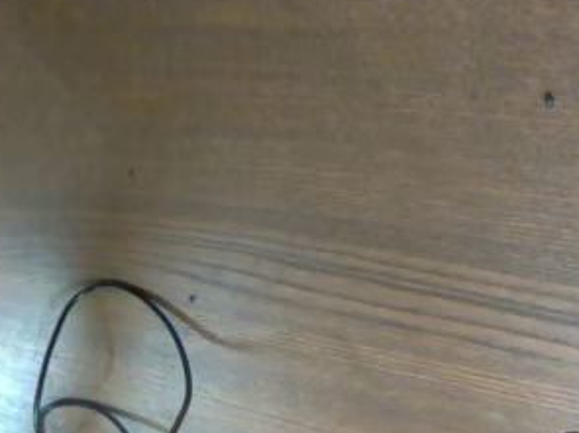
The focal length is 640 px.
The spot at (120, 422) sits 39.2 cm from the camera.
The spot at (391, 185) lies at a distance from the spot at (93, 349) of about 21.4 cm.
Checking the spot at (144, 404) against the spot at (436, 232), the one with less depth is the spot at (436, 232).
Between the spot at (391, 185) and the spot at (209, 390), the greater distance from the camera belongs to the spot at (209, 390).
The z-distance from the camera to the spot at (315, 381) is 33.5 cm.
